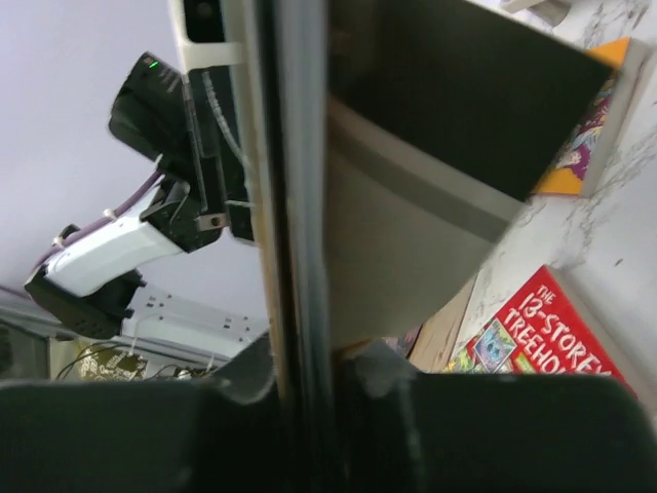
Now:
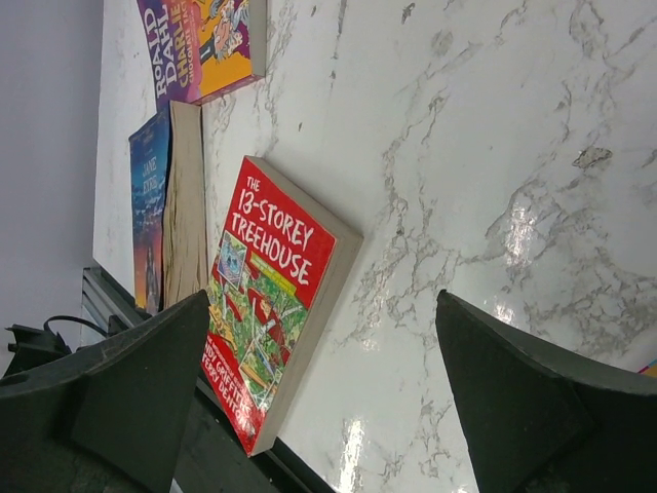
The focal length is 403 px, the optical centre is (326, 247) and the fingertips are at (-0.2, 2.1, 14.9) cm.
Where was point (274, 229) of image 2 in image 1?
[558, 347]
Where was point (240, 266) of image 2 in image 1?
[502, 358]
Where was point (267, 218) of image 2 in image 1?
[552, 333]
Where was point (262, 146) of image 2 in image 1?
[562, 259]
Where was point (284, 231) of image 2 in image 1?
[570, 356]
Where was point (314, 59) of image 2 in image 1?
out of view
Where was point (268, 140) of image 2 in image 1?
[572, 257]
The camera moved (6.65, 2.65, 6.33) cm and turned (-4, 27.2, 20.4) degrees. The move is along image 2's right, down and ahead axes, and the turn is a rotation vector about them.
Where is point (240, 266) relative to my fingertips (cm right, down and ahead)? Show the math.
Same point in image 1: (502, 358)
Lens distortion: small
Corrected for the turn = (502, 358) rotated by (4, -27.2, -20.4) degrees = (323, 290)
Parallax in x = 323 - 240 = 83 px
Pixels from centre = 323 - 326 = -3 px
Depth = (focal length * move right - pixels from centre * move ahead) / parallax = (403 * 6.65 - (-3) * 6.33) / 83 = (2679.95 - (-18.99)) / 83 = 2698.94 / 83 = 32.5 cm
Right of the camera = (x - centre x) * depth / focal length = (240 - 326) * 32.5 / 403 = -6.9 cm
Down from the camera = (y - centre y) * depth / focal length = (266 - 247) * 32.5 / 403 = 1.5 cm
From the fingertips = (right, down, depth) - fingertips = (-6.9, 1.5, 32.5) - (-0.2, 2.1, 14.9) = (-6.7, -0.6, 17.6) cm
Would closing now pinch that exact spot? no
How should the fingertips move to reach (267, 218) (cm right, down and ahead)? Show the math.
Same point in image 1: (552, 333)
Lens distortion: small
Corrected for the turn = (552, 333) rotated by (4, -27.2, -20.4) degrees = (352, 254)
Parallax in x = 352 - 267 = 85 px
Pixels from centre = 352 - 326 = 26 px
Depth = (focal length * move right - pixels from centre * move ahead) / parallax = (403 * 6.65 - 26 * 6.33) / 85 = (2679.95 - 164.58) / 85 = 2515.37 / 85 = 29.6 cm
Right of the camera = (x - centre x) * depth / focal length = (267 - 326) * 29.6 / 403 = -4.3 cm
Down from the camera = (y - centre y) * depth / focal length = (218 - 247) * 29.6 / 403 = -2.1 cm
From the fingertips = (right, down, depth) - fingertips = (-4.3, -2.1, 29.6) - (-0.2, 2.1, 14.9) = (-4.1, -4.2, 14.7) cm
Would closing now pinch that exact spot? no
